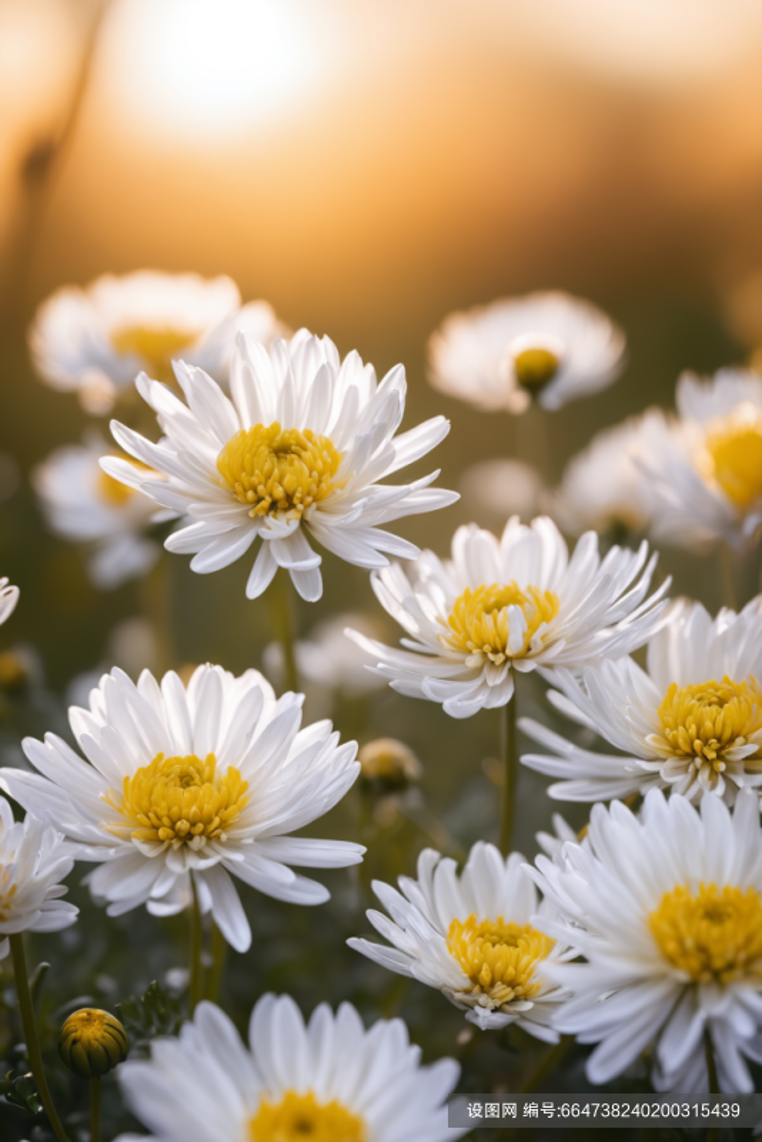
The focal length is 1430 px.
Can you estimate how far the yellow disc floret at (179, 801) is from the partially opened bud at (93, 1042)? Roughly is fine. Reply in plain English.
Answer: The vector from the partially opened bud at (93, 1042) to the yellow disc floret at (179, 801) has a length of 3 centimetres.
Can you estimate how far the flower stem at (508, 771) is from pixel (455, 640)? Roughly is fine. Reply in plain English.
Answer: The vector from pixel (455, 640) to the flower stem at (508, 771) has a length of 2 centimetres.
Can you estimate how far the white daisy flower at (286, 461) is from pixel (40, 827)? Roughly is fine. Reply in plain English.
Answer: The vector from pixel (40, 827) to the white daisy flower at (286, 461) has a length of 6 centimetres.
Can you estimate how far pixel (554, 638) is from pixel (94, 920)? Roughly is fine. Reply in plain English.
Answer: The vector from pixel (94, 920) to pixel (554, 638) has a length of 11 centimetres.
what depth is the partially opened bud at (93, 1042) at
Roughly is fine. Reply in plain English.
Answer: The partially opened bud at (93, 1042) has a depth from the camera of 18 centimetres.
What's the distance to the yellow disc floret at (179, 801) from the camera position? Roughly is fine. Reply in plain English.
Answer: Relative to the camera, the yellow disc floret at (179, 801) sits at a depth of 19 centimetres.
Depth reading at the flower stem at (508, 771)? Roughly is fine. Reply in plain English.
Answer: The depth of the flower stem at (508, 771) is 21 centimetres.
